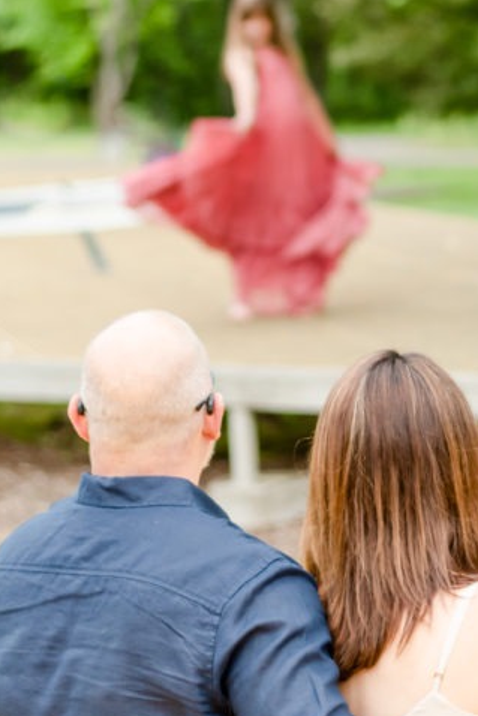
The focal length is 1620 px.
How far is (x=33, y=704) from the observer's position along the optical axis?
229 cm

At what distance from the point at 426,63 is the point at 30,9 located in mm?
24752

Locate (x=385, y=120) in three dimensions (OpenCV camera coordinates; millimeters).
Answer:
(3764, -6097, 41356)

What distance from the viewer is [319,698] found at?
7.04ft

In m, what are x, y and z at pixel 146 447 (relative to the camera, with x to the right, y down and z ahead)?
(-0.13, 0.13, 2.33)

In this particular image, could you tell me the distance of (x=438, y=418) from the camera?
91.0 inches

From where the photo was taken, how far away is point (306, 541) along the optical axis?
8.20 feet

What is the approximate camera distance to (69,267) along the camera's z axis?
12.4 metres

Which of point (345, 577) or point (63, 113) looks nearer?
point (345, 577)

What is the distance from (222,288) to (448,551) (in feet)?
27.8

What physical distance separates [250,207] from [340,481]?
663 cm

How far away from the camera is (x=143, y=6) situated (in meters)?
36.6

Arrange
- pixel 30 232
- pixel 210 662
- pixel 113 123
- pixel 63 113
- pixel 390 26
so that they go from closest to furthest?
pixel 210 662
pixel 30 232
pixel 390 26
pixel 113 123
pixel 63 113

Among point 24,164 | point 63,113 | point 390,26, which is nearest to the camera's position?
point 390,26

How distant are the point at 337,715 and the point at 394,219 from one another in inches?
539

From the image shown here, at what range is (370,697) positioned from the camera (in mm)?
2340

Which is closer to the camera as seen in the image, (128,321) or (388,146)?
(128,321)

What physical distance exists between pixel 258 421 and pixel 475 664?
22.3 ft

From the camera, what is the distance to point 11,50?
163 feet

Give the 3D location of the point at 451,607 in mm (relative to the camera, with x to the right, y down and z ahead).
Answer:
(299, 350, 2282)

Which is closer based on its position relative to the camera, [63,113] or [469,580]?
[469,580]

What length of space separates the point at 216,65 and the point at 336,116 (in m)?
4.35

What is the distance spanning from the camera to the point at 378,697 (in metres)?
2.33
